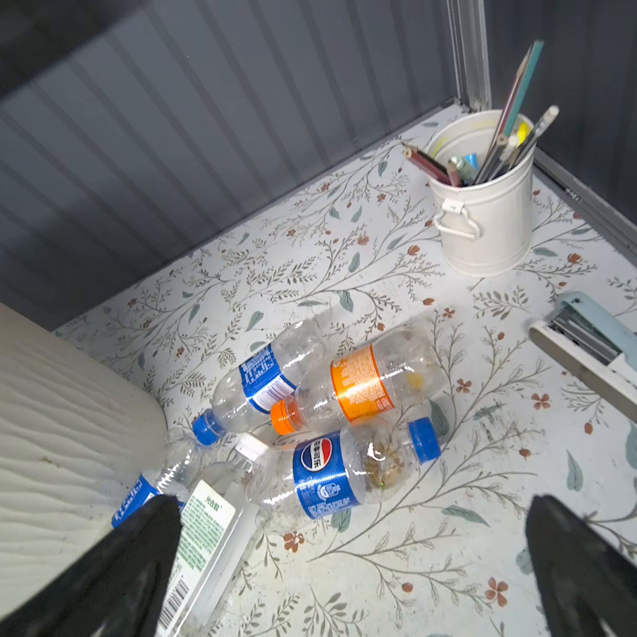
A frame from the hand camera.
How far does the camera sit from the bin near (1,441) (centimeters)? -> 26.1 cm
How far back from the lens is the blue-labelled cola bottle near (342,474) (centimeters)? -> 26.7 cm
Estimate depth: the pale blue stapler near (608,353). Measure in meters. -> 0.270 m
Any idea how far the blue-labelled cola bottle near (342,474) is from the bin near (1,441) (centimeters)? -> 25.0 cm
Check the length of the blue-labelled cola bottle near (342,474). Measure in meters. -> 0.152 m
